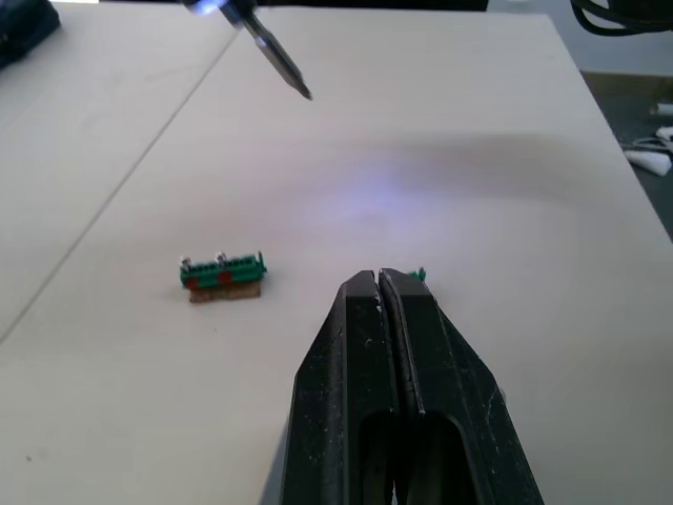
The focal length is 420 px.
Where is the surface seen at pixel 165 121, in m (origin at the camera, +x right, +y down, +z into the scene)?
(-0.160, -0.120, 0.382)

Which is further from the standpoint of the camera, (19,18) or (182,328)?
(19,18)

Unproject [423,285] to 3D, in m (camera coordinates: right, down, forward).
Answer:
(0.017, 0.007, 0.081)

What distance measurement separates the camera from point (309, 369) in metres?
0.07

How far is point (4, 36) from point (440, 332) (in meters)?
0.62

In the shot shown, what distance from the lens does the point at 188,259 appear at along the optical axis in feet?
0.79

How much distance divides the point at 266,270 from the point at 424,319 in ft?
0.59

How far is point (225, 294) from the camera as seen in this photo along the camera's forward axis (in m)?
0.24

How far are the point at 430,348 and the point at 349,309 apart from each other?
0.051 ft

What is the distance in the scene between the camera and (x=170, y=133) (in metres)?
0.37

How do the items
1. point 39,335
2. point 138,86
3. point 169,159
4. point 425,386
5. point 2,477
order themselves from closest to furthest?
point 425,386 < point 2,477 < point 39,335 < point 169,159 < point 138,86

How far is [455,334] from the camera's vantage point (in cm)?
7.0

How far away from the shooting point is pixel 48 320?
23.6 centimetres

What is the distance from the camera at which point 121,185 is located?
1.050ft

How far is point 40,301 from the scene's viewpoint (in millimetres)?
245

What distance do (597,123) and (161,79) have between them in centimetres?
43.0

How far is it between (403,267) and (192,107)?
0.905 ft

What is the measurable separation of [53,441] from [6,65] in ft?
1.62

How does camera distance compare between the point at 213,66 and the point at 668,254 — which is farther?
the point at 213,66

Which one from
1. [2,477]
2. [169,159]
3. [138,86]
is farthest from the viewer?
[138,86]

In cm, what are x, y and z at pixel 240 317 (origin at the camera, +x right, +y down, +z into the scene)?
(-5.4, 3.7, 23.3)

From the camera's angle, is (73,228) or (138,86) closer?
(73,228)

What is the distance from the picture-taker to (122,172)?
332mm
